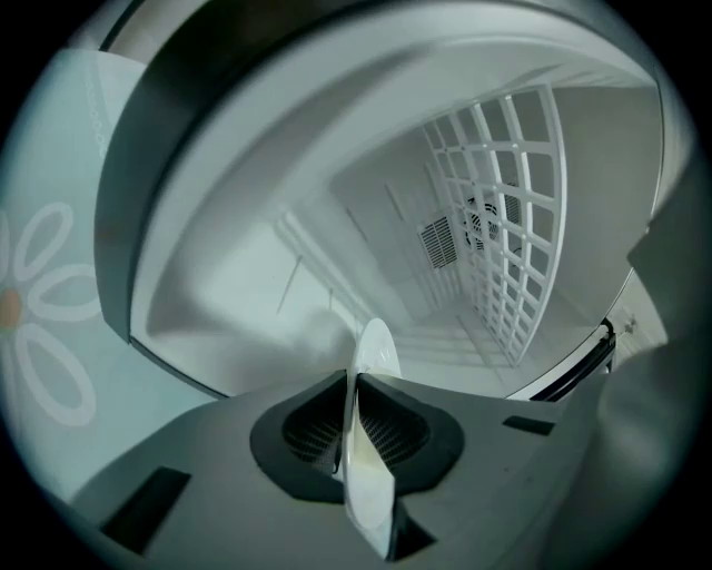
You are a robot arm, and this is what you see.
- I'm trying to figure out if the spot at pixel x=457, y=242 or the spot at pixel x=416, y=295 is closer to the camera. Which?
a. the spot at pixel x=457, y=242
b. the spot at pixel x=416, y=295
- a
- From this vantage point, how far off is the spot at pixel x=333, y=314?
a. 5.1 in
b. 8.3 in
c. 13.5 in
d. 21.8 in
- b
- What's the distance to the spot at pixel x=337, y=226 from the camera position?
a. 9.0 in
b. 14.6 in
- a
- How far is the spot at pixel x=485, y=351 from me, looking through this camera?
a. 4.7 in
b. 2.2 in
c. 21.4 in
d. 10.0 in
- d
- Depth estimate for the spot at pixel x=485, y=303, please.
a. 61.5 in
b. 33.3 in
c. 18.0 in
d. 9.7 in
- d
